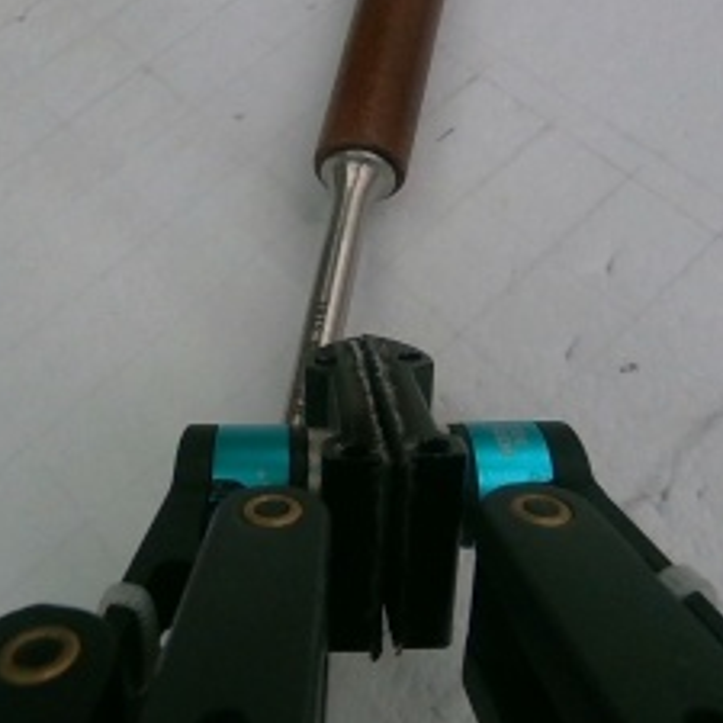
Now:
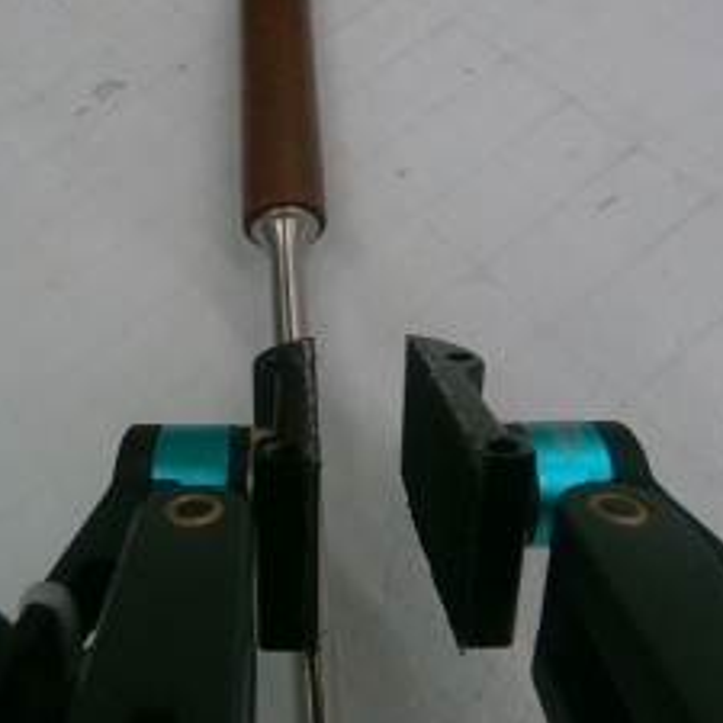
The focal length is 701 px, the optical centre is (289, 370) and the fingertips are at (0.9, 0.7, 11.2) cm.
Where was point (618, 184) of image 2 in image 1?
[459, 114]
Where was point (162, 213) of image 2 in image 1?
out of view
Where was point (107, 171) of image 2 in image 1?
out of view
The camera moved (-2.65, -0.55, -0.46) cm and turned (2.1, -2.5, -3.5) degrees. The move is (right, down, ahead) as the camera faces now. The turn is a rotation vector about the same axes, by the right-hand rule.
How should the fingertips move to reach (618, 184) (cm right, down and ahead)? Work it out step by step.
Same point in image 1: (459, 114)
Lens distortion: small
With the camera's turn undone = (459, 114) rotated by (-2.1, 2.5, 3.5) degrees = (504, 152)
Disparity in x = 504 - 618 = -114 px
Pixels from centre = 504 - 289 = 215 px
Depth = (focal length * move right - pixels from centre * move ahead) / disparity = (701 * (-2.65) - 215 * (-0.46)) / (-114) = (-1857.65 - (-98.9)) / (-114) = -1758.75 / (-114) = 15.4 cm
Right of the camera = (x - centre x) * depth / focal length = (618 - 289) * 15.4 / 701 = 7.2 cm
Down from the camera = (y - centre y) * depth / focal length = (184 - 370) * 15.4 / 701 = -4.1 cm
Offset = (right, down, depth) - fingertips = (7.2, -4.1, 15.4) - (0.9, 0.7, 11.2) = (6.3, -4.8, 4.2) cm
Is that point where the fingertips would close? no
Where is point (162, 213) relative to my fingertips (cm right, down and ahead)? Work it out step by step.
Same point in image 1: out of view, so can't triangulate
Estimated depth ~ 16.5 cm
Right of the camera = (x - centre x) * depth / focal length = (162 - 289) * 16.5 / 701 = -3.0 cm
Down from the camera = (y - centre y) * depth / focal length = (213 - 370) * 16.5 / 701 = -3.7 cm
Offset = (right, down, depth) - fingertips = (-3.0, -3.7, 16.5) - (0.9, 0.7, 11.2) = (-3.9, -4.4, 5.3) cm
Is that point where the fingertips would close? no
